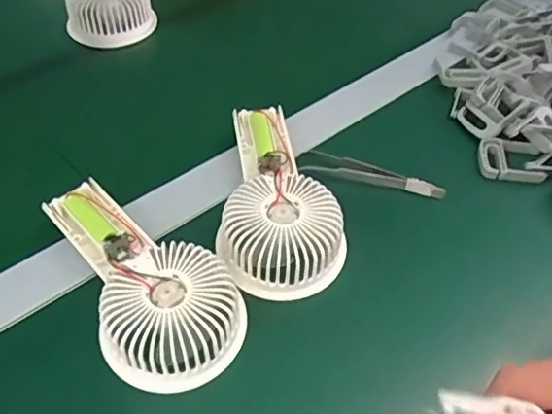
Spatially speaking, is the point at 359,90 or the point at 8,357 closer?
the point at 8,357

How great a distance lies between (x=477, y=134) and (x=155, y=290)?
0.989 ft

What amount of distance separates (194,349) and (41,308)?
10.2 centimetres

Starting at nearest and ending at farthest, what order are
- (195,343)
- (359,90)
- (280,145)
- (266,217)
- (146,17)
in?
(195,343) < (266,217) < (280,145) < (359,90) < (146,17)

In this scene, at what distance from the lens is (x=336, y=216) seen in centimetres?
38.0

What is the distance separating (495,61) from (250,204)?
0.316m

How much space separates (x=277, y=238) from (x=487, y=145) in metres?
0.215

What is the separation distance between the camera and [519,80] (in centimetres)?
49.8

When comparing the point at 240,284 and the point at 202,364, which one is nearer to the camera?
the point at 202,364

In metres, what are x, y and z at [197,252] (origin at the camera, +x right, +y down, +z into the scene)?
(-0.049, 0.028, 0.353)

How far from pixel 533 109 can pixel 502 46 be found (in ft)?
0.393

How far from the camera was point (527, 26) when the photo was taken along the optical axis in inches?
22.15

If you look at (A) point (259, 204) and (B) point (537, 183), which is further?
(B) point (537, 183)

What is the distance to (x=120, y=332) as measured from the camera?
316 millimetres

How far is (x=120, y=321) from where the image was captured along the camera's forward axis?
31.9 centimetres

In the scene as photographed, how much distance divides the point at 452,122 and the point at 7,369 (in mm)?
386

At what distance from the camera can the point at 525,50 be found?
0.543 m

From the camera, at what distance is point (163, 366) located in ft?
1.046

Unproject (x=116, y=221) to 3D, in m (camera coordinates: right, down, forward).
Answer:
(-0.109, 0.010, 0.383)

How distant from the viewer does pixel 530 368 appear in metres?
0.257

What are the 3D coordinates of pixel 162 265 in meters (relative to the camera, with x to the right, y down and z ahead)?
(-0.068, 0.035, 0.338)

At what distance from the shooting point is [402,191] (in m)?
0.432

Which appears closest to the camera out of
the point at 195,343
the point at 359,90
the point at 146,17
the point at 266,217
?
the point at 195,343
